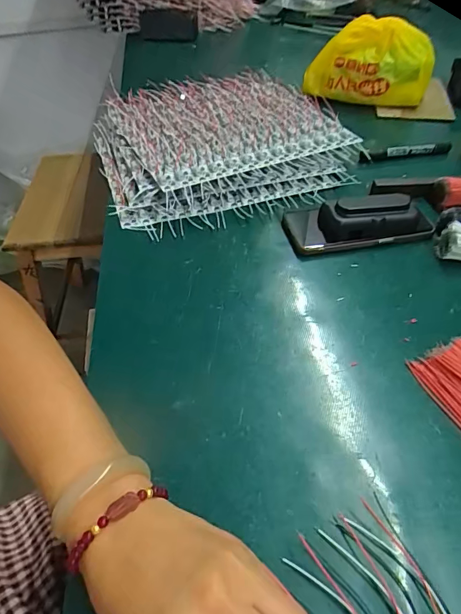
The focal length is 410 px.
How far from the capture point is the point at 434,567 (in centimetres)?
25.2

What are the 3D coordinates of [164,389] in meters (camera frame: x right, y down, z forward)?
(-0.055, 0.068, 0.337)

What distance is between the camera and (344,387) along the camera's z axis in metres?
0.339

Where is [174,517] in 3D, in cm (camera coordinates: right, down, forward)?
(-3.1, 11.9, 22.8)

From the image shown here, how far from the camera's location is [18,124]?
50.18 inches

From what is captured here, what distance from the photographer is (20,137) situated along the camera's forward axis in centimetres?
130.4

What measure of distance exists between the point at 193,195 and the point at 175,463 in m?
0.320

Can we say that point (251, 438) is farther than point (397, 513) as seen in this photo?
Yes

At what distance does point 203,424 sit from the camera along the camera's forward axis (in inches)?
12.43

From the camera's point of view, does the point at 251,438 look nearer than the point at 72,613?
No

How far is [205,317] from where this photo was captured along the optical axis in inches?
15.22

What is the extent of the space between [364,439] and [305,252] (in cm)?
21.4

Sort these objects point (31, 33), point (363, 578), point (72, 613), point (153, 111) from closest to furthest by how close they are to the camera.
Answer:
point (72, 613) → point (363, 578) → point (153, 111) → point (31, 33)

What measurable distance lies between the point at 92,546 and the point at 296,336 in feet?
0.758

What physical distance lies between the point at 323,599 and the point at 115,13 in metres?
1.168

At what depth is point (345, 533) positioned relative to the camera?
0.265m

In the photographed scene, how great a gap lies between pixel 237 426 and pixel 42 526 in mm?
237

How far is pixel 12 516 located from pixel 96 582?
10.87 inches

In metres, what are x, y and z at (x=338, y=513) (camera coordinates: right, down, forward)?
(0.073, 0.139, 0.272)

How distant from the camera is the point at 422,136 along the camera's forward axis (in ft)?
2.201

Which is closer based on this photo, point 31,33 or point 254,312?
point 254,312

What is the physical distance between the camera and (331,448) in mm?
304

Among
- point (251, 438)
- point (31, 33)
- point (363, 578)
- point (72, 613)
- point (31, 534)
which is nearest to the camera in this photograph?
point (72, 613)
